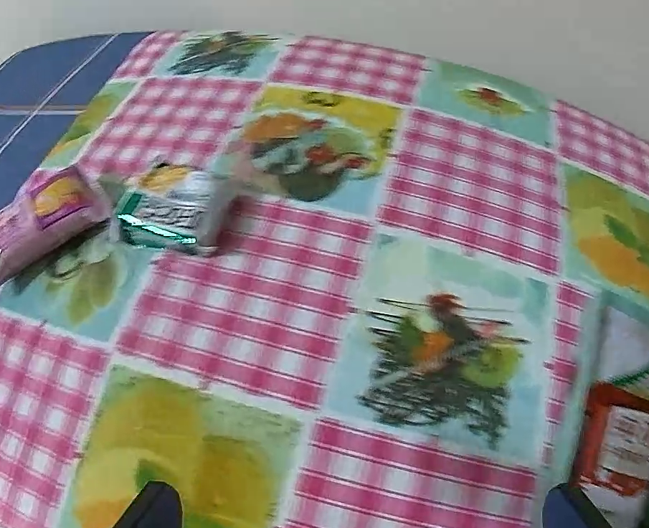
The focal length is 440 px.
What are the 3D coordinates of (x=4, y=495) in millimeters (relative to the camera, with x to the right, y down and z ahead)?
(-193, 119, 181)

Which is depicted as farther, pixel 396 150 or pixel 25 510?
pixel 396 150

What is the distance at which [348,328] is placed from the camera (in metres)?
0.24

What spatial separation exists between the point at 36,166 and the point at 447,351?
36.7cm

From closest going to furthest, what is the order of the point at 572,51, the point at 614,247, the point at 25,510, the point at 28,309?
the point at 25,510 → the point at 28,309 → the point at 614,247 → the point at 572,51

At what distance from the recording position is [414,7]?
0.36 meters

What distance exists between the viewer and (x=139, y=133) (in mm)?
331

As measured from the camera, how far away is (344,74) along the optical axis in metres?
0.36

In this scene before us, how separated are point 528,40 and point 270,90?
0.23 m

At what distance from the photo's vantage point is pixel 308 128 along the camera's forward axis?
0.32m

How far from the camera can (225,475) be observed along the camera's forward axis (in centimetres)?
19.5

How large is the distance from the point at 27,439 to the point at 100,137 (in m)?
0.25

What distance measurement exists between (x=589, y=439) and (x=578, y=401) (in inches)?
0.85

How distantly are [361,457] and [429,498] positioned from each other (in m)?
0.04

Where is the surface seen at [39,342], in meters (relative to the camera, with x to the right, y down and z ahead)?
(-0.181, 0.039, 0.235)

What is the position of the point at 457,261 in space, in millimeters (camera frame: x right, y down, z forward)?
(82, -3, 264)

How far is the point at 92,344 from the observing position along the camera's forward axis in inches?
9.21

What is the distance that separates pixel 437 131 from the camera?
324 mm

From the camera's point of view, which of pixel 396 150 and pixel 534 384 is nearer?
pixel 534 384

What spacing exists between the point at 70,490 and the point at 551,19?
19.68 inches

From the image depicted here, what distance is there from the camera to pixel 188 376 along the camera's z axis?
0.734ft

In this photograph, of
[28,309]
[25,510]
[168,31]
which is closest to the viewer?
[25,510]
